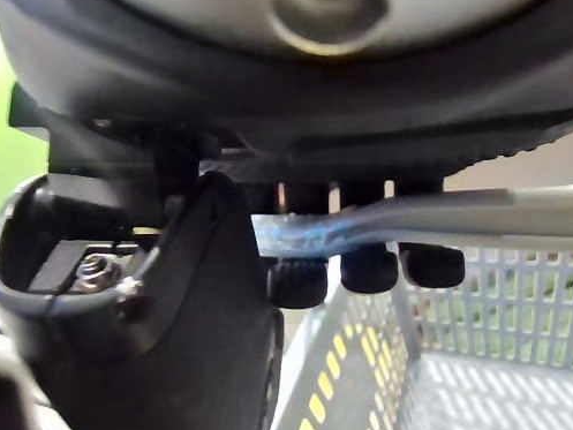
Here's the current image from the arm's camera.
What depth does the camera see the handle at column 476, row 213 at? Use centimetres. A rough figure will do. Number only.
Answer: 7
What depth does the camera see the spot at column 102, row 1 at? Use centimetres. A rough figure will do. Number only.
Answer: 4
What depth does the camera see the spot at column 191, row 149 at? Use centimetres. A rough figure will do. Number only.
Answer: 7
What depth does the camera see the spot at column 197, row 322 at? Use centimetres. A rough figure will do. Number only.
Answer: 6
